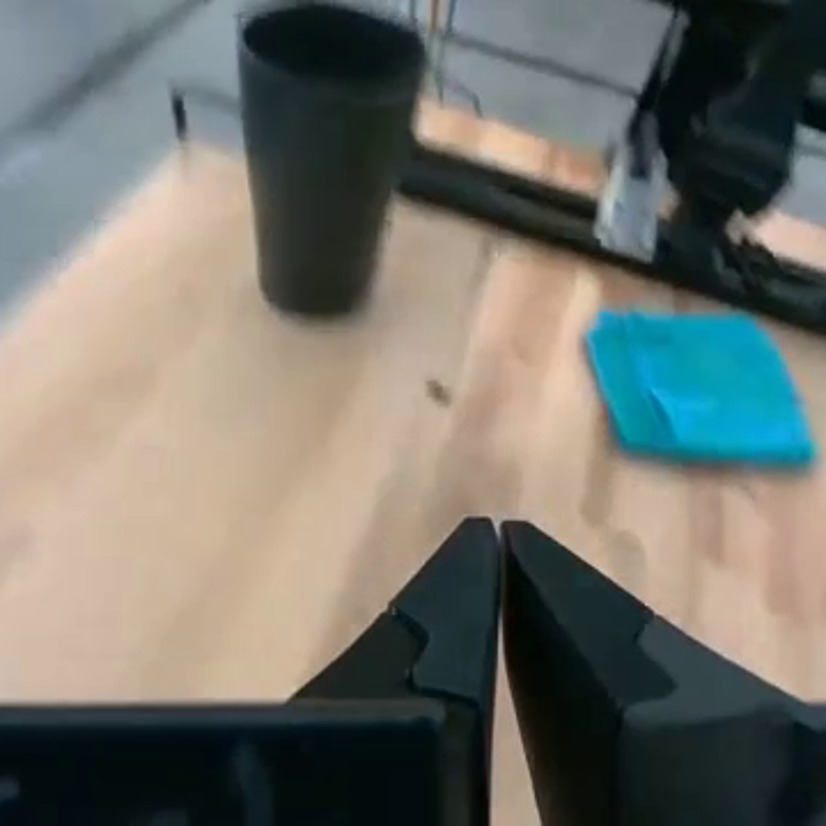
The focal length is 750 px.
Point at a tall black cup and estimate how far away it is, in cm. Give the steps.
Position in the image: (329, 147)
Endpoints: (246, 159), (407, 159)
Span in the image = 407 - 246 = 161 px
Physical span ≈ 6.7 cm
Distance from the camera = focal length · physical span / span in the image = 750 · 6.7 / 161 = 31.2 cm
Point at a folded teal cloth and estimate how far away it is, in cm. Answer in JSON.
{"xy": [700, 388], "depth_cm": 58.7}
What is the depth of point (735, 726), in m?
0.041
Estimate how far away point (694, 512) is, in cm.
52.0
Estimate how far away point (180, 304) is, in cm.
36.7
